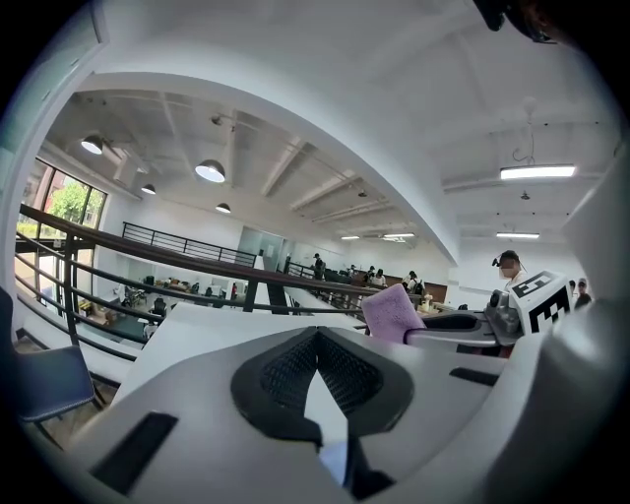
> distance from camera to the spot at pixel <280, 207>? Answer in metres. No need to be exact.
~6.29 metres.
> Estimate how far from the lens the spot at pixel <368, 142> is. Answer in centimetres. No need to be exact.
~136 centimetres.
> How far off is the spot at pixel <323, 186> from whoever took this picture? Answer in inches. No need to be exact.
~187 inches.
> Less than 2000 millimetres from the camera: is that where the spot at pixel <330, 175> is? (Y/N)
N.
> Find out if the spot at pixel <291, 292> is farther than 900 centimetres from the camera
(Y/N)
N.
